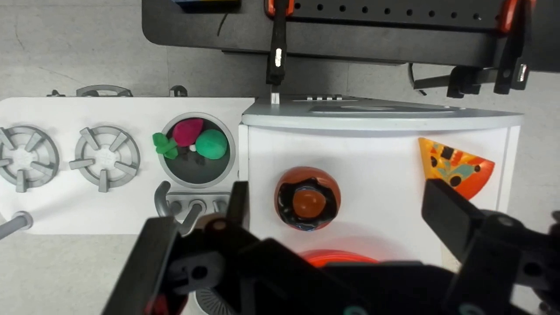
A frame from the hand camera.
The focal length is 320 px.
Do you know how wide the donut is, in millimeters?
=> around 58 mm
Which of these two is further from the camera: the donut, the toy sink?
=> the toy sink
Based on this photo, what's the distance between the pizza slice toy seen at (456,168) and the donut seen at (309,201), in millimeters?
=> around 135 mm
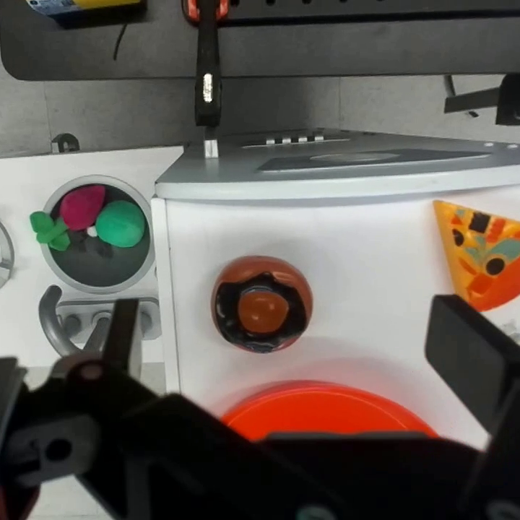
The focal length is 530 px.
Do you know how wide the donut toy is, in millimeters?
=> around 58 mm
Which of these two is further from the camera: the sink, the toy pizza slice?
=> the sink
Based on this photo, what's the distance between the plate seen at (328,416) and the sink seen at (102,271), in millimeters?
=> around 477 mm
